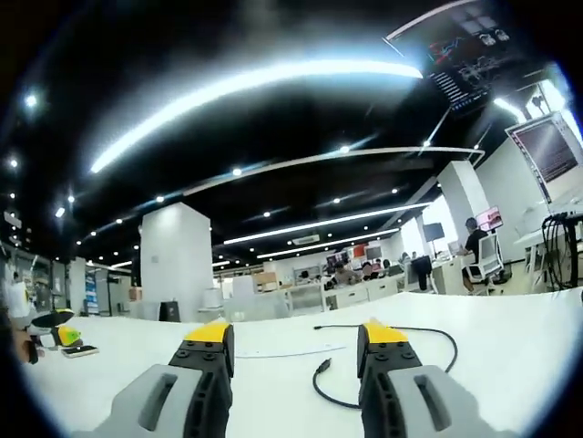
- The point at x=364, y=266 — depth?
- 388 cm
- hey which is further back, the point at x=333, y=99 or the point at x=248, y=188
- the point at x=248, y=188
- Of the two, the point at x=143, y=338 and the point at x=184, y=247, which one is farther back?
- the point at x=184, y=247
- Tell me how far into the scene the point at x=422, y=310 sits, measured from the camera.
- 50 cm
- Please give distance of the point at x=143, y=338 from the point at x=364, y=266.
- 398 cm
